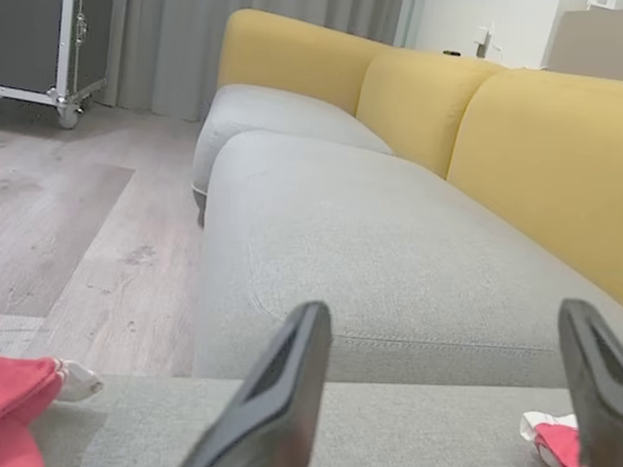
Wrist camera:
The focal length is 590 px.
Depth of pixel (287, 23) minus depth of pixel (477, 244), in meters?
Approximately 1.85 metres

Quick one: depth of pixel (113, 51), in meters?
Approximately 3.25 metres

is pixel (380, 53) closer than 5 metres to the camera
Yes

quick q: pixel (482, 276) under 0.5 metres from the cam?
No

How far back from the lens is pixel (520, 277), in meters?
Approximately 0.73 metres

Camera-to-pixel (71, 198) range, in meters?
Approximately 1.79 metres

